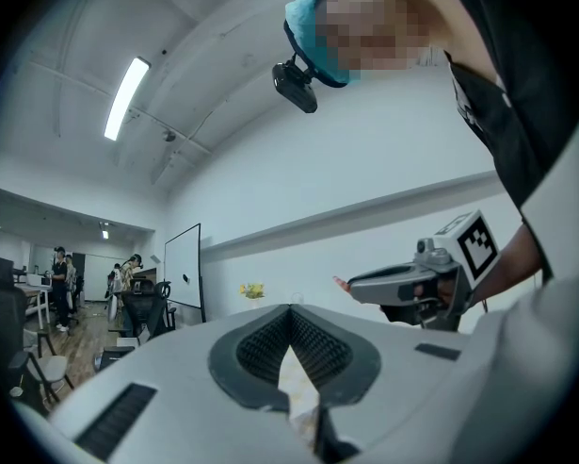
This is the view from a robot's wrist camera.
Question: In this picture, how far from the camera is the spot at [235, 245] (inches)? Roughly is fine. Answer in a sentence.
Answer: The camera is separated from the spot at [235, 245] by 59 inches.

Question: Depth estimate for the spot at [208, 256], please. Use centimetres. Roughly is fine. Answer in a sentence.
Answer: Relative to the camera, the spot at [208, 256] sits at a depth of 172 centimetres.

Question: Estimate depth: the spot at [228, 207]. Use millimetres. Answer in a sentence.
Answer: The spot at [228, 207] is at a depth of 1449 millimetres.

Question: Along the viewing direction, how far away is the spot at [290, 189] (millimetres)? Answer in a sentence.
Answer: The depth of the spot at [290, 189] is 1138 millimetres.

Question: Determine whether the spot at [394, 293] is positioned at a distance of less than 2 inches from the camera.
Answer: No

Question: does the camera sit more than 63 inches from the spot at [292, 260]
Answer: No

